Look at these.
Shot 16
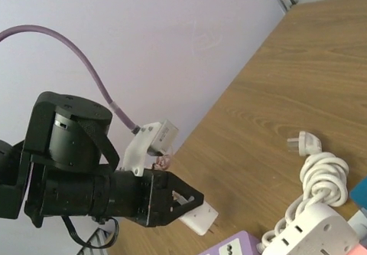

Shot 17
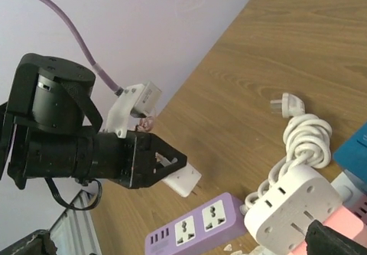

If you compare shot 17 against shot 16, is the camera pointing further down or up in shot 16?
up

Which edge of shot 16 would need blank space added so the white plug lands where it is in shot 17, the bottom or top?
bottom

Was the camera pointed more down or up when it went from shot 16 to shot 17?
down

